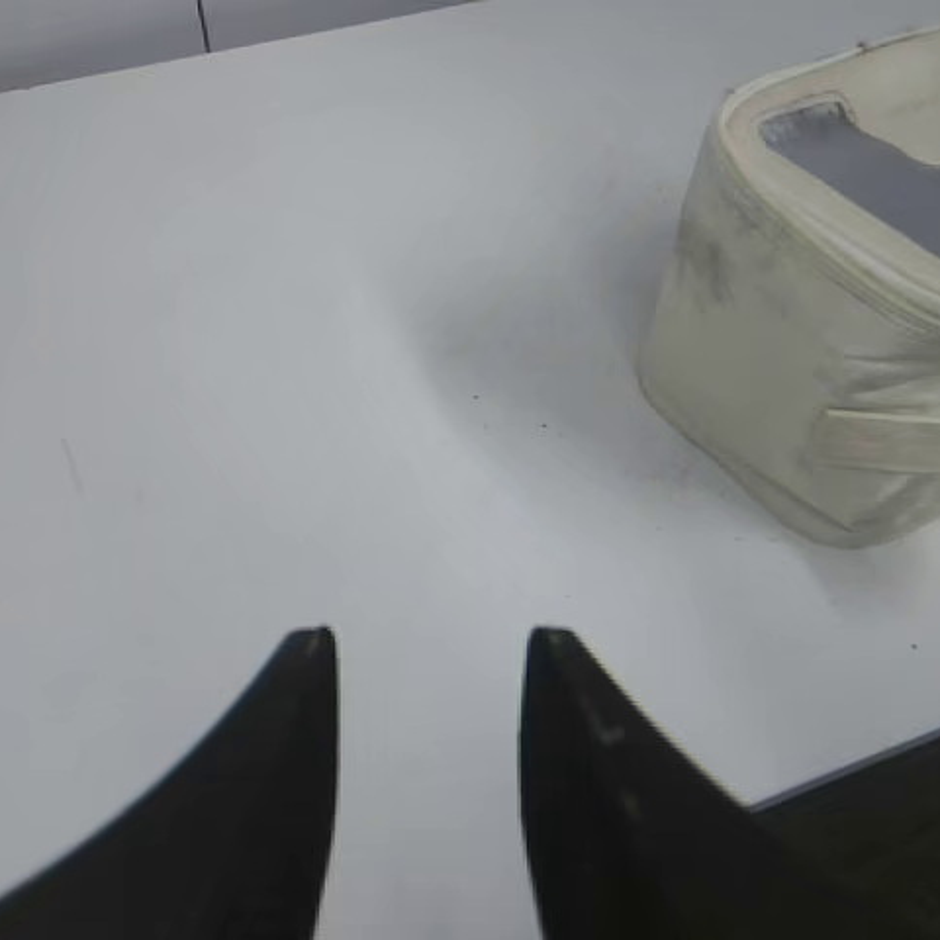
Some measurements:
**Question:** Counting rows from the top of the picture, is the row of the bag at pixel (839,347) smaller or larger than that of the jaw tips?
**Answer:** smaller

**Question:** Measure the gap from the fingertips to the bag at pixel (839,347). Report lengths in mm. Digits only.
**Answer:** 270

